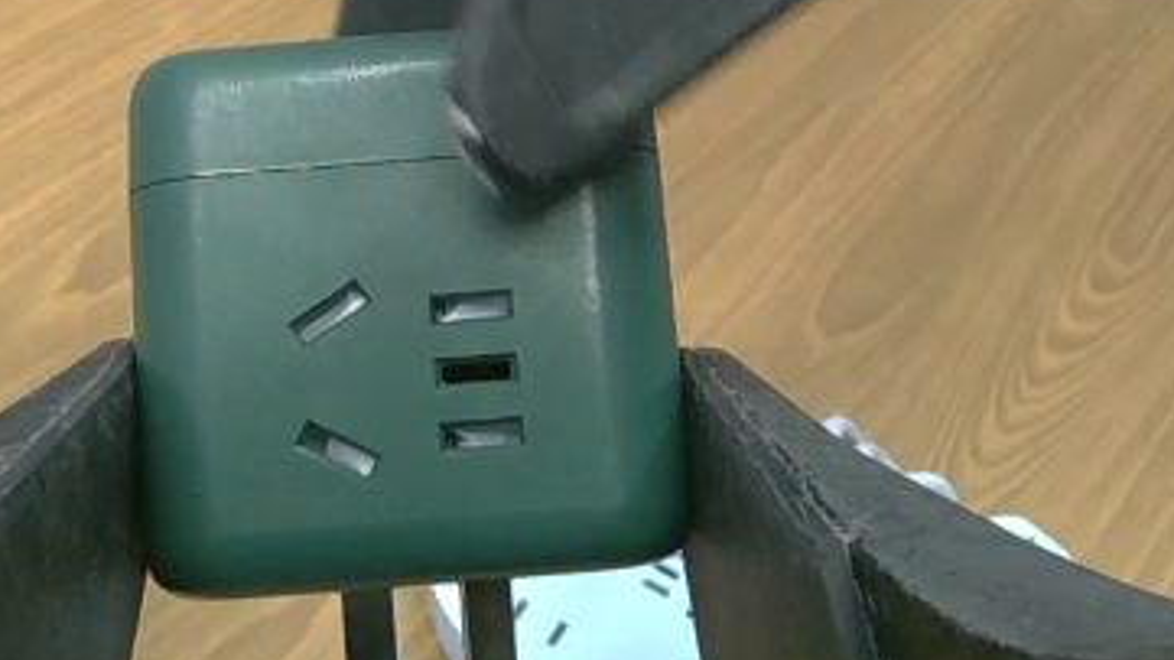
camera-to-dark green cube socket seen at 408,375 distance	12 cm.
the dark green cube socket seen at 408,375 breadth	5 cm.
